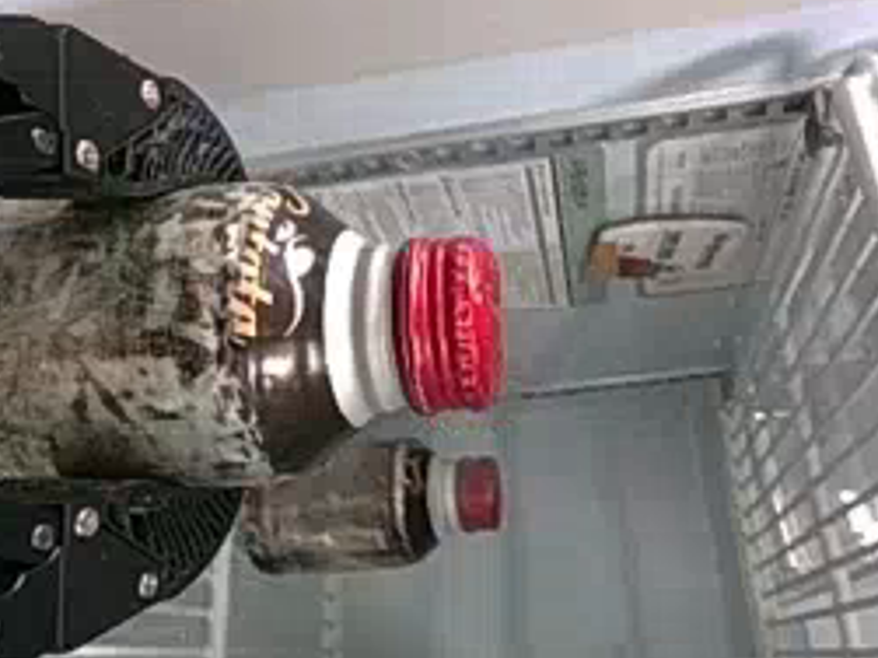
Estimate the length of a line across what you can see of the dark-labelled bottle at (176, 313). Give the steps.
Physical size: about 5.3 cm
Endpoints: (172, 196), (183, 480)
Size in pixels = sqrt((183 - 172)^2 + (480 - 196)^2) = 284 px
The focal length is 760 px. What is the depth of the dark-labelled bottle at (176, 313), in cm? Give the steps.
Distance from the camera = focal length * physical size / size in pixels = 760 * 5.3 / 284 = 14.2 cm
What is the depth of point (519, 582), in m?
0.520
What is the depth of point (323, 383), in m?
0.137
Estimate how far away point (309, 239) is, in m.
0.140
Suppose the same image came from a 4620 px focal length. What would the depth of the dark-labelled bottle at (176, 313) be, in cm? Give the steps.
Distance from the camera = focal length * physical size / size in pixels = 4620 * 5.3 / 284 = 86.2 cm
